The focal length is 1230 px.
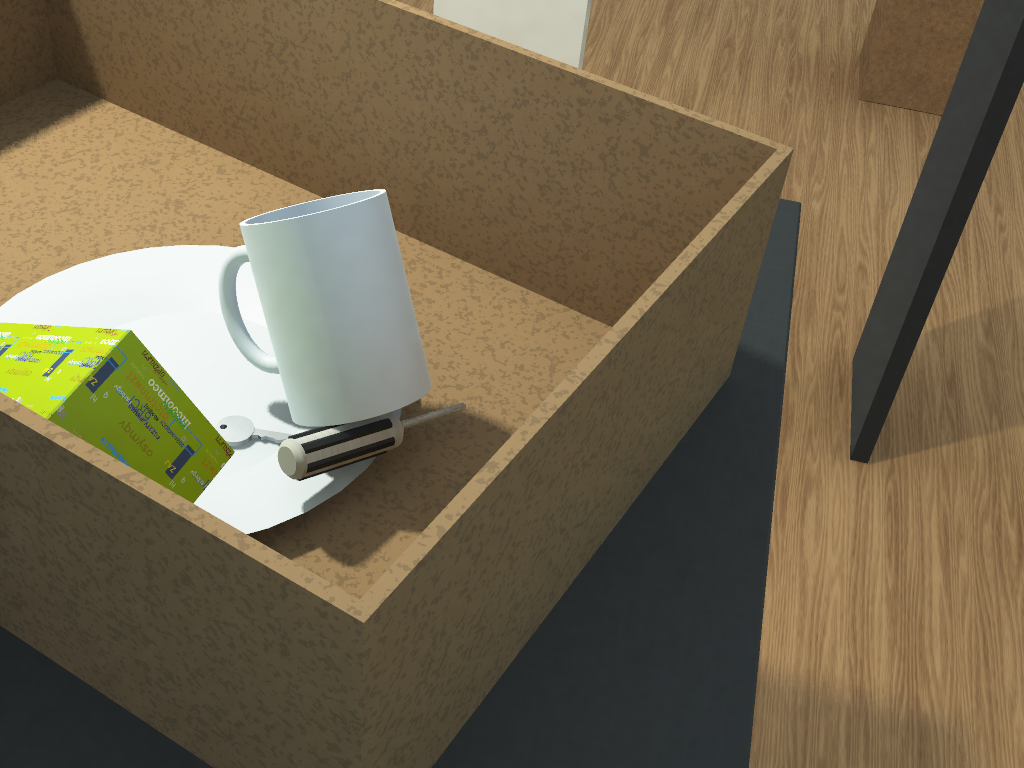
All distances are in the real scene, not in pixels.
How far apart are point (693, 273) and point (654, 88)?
248.6cm

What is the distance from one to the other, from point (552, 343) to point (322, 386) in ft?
0.65

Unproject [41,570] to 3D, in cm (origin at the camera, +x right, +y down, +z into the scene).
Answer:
(-20.7, 8.2, 54.3)

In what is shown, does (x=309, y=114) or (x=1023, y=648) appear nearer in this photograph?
(x=309, y=114)

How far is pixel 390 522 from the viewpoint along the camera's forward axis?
2.220 ft

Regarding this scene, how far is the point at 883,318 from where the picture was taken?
6.752 ft

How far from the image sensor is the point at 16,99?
96.4 cm

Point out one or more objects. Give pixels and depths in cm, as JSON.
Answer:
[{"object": "mug", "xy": [330, 308], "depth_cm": 64.0}, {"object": "screwdriver", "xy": [347, 443], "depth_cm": 65.7}]

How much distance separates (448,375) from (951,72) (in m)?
2.55

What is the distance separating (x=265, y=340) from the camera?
0.77 meters

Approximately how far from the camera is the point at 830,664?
176.1 cm

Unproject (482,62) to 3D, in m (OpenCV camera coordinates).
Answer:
(-0.018, -0.198, 0.761)

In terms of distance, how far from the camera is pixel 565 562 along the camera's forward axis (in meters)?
0.63

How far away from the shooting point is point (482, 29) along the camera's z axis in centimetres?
207.7

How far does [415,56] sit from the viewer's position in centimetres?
78.6

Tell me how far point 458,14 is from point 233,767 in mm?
1714

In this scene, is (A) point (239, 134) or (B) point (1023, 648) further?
(B) point (1023, 648)

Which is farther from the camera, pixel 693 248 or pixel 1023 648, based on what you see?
pixel 1023 648
